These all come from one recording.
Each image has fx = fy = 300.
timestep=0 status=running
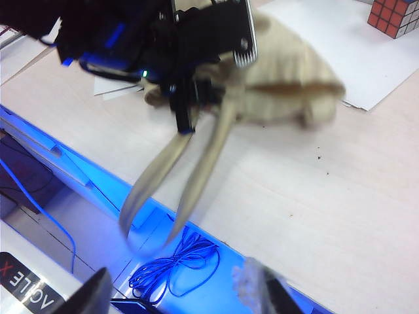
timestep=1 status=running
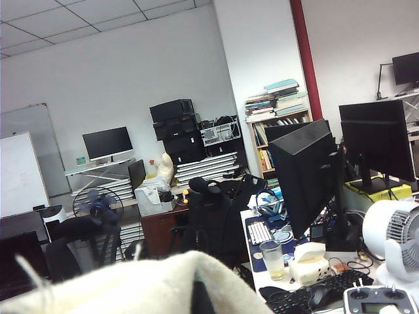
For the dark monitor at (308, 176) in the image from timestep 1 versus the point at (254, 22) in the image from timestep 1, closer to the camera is the dark monitor at (308, 176) in the image from timestep 1.
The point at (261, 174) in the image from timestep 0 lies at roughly 14.3in from the camera.
